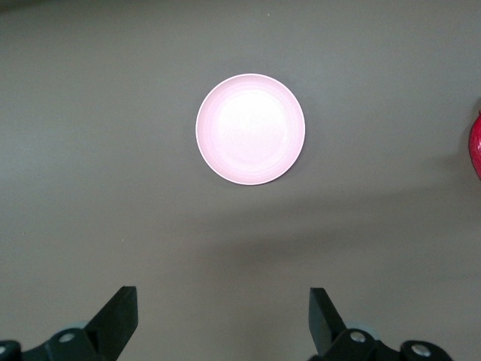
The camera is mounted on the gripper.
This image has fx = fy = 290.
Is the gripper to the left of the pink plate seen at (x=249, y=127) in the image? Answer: Yep.
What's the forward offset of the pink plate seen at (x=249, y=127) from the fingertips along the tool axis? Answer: Approximately 38.7 centimetres.
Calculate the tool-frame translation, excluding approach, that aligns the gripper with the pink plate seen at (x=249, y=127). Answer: Right by 2.3 centimetres, up by 13.3 centimetres.
